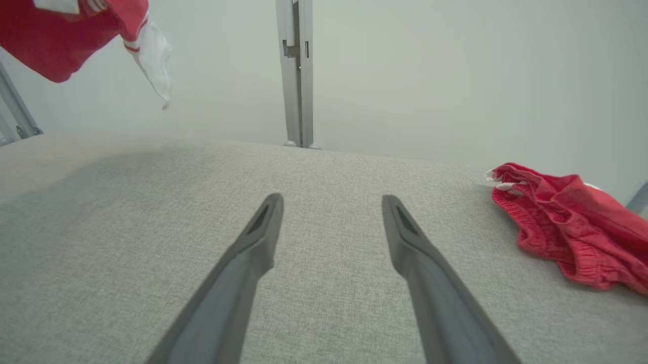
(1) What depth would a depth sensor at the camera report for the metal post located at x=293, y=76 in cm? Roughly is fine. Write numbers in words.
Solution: sixty-four centimetres
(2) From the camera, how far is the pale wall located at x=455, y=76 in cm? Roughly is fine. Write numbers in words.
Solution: fifty-seven centimetres
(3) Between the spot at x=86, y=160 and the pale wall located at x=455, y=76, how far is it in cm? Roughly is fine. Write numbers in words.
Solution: seventy-two centimetres
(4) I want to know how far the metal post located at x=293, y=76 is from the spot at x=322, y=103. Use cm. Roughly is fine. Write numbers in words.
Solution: ten centimetres
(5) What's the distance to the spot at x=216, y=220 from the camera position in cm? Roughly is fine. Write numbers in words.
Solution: twenty-five centimetres
